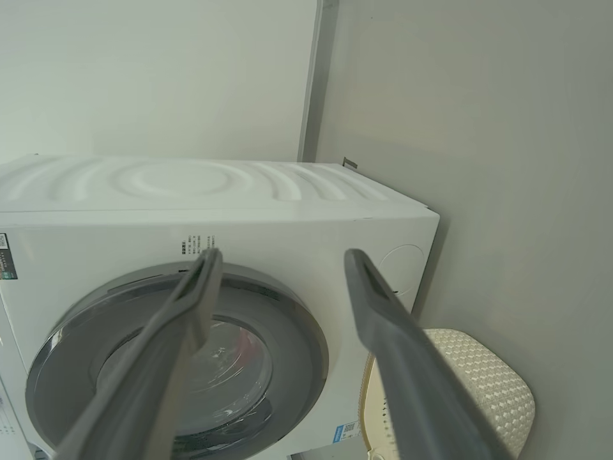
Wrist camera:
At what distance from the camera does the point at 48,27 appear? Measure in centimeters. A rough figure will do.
69 cm

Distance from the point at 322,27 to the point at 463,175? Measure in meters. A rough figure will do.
0.60 m

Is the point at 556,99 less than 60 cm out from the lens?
yes

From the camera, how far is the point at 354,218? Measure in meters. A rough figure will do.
0.45 m

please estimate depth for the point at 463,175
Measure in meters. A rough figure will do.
0.54 m

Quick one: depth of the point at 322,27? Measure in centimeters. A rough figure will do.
87 cm

